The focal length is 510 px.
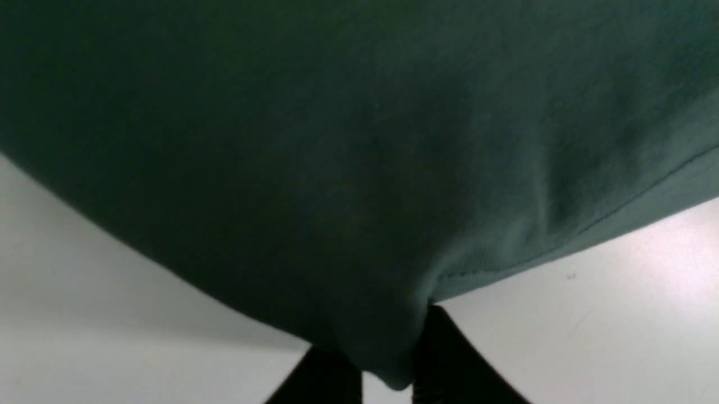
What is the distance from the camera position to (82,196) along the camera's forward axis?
0.11 metres

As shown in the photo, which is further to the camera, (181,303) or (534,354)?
(534,354)

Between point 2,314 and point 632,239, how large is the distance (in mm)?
166

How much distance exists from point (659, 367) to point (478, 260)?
0.11 metres

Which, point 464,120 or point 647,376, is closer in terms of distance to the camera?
point 464,120

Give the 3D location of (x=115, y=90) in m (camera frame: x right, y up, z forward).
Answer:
(-0.049, 0.023, 0.098)

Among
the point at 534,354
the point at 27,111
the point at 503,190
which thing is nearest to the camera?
the point at 27,111

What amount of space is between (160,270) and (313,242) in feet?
0.12

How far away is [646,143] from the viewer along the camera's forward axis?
0.413 ft

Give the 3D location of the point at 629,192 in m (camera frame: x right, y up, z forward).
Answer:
(0.065, 0.005, 0.128)

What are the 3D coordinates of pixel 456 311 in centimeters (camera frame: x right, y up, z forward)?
(2.5, -3.0, 15.1)

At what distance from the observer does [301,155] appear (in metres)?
0.11

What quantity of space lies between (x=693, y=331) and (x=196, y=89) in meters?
0.18

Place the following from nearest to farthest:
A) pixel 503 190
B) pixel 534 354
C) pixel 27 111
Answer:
pixel 27 111, pixel 503 190, pixel 534 354

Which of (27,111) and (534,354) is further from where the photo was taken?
(534,354)

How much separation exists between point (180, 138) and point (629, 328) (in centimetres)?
15.3

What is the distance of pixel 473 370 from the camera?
0.09 metres

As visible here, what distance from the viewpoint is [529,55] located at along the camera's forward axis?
0.12 m

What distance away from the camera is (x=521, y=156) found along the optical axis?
0.12 metres

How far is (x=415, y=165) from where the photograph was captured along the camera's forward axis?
4.65 inches

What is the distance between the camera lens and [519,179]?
4.86 inches

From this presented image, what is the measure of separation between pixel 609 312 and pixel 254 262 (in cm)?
11.7

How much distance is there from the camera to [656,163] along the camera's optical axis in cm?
12.7
